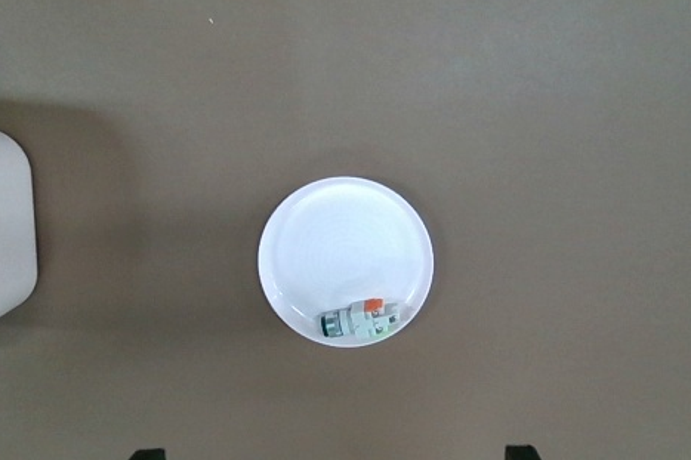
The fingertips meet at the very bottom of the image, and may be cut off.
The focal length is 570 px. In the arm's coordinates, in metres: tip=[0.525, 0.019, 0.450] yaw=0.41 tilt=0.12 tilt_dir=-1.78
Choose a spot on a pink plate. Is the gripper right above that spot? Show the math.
Pink plate: at (344, 240)
Spot straight below the gripper: (388, 217)
Error right in the picture ≈ -0.047 m
Error up in the picture ≈ -0.023 m
Picture right, in the arm's axes = (cos(yaw), sin(yaw)) = (cos(0.41), sin(0.41)) = (0.917, 0.399)
Picture up, in the arm's axes = (-sin(yaw), cos(yaw)) = (-0.399, 0.917)
Move = error right * picture right + error up * picture up = -0.047 * (0.917, 0.399) + (-0.023) * (-0.399, 0.917) = (-0.034, -0.040) m
Target = tip + move = (0.525, 0.019) + (-0.034, -0.040) = (0.491, -0.021) m
Distance to move = sqrt((-0.034)^2 + (-0.040)^2) = 0.052 m
Lined up (within 0.02 m)? 0.052 >= 0.02, so no
